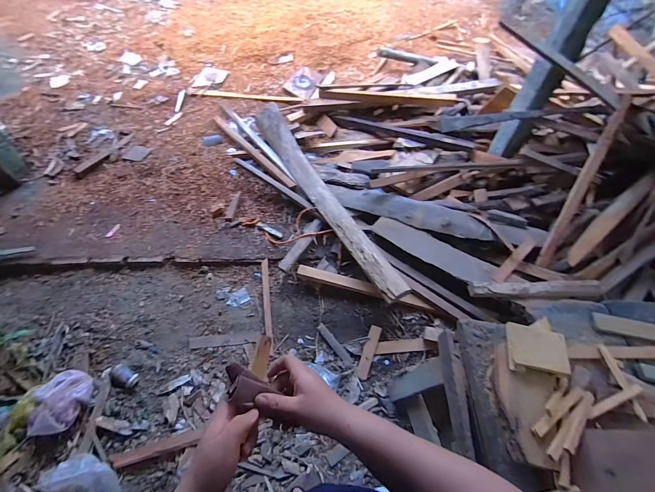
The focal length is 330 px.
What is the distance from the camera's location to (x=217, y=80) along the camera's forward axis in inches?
86.31

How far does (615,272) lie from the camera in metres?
1.453

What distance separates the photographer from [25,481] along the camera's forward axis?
1118mm

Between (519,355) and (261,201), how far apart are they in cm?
138.0

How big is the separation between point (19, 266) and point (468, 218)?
211.6 cm

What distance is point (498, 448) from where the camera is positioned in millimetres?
717

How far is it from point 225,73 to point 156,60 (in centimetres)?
59.6

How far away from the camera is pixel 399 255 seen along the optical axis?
1.614 m

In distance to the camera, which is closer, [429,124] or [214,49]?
[429,124]

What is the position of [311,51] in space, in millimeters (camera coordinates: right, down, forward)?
(-115, -1379, 2340)

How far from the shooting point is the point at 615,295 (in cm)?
154.1

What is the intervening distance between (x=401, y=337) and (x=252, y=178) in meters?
1.160

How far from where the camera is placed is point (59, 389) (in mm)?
1239

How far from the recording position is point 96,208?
5.585 feet

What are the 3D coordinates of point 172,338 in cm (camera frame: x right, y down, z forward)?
(-68.2, 40.6, 144.8)

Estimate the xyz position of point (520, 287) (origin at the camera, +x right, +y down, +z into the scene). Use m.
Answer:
(0.840, 0.179, 1.436)

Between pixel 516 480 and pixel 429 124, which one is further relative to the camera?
pixel 429 124

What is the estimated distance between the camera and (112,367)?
1351mm

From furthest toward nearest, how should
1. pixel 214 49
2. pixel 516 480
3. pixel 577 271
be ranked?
pixel 214 49 → pixel 577 271 → pixel 516 480

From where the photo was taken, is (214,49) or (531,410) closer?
(531,410)

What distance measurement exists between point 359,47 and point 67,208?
2.141 meters

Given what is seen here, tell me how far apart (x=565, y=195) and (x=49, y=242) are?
247.2 cm

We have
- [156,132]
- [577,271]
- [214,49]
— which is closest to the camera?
[577,271]
